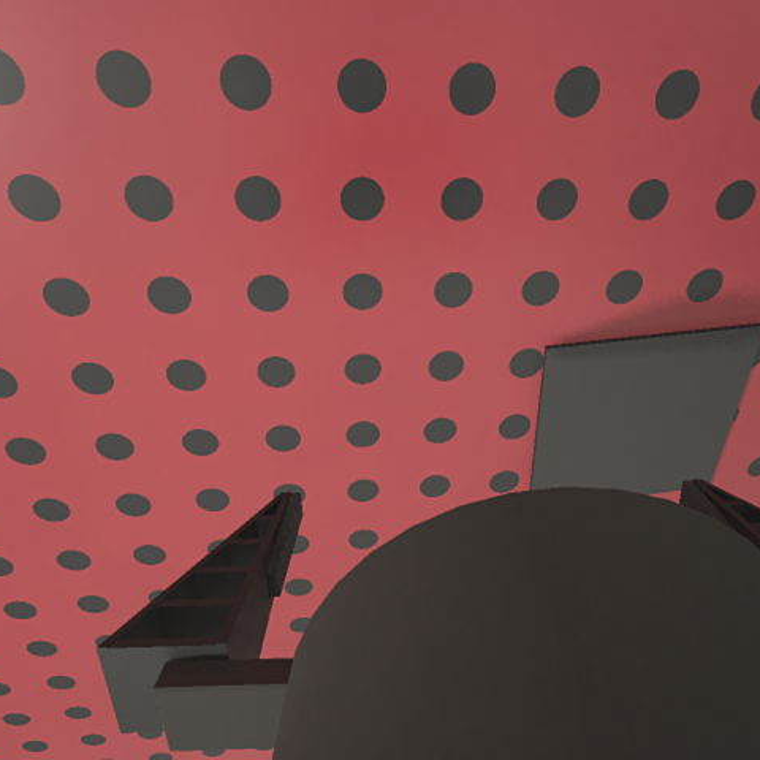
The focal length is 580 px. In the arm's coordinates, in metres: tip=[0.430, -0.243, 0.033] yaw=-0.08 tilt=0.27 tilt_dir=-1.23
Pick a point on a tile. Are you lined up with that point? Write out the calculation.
Tile: at (640, 409)
Going straight down, the gripper lands at: (435, 330)
Gap right in the picture ≈ 0.090 m
Gap up in the picture ≈ -0.047 m
Picture right, in the arm's axes = (cos(yaw), sin(yaw)) = (cos(-0.08), sin(-0.08)) = (0.997, -0.080)
Picture up, in the arm's axes = (-sin(yaw), cos(yaw)) = (0.080, 0.997)
Move = gap right · picture right + gap up · picture up = 0.090 · (0.997, -0.080) + (-0.047) · (0.080, 0.997) = (0.086, -0.054) m
Goal = tip + move = (0.430, -0.243) + (0.086, -0.054) = (0.516, -0.297) m
Distance to move = √(0.086² + (-0.054)²) = 0.102 m
Lined up (within 0.02 m)? 0.102 ≥ 0.02, so no
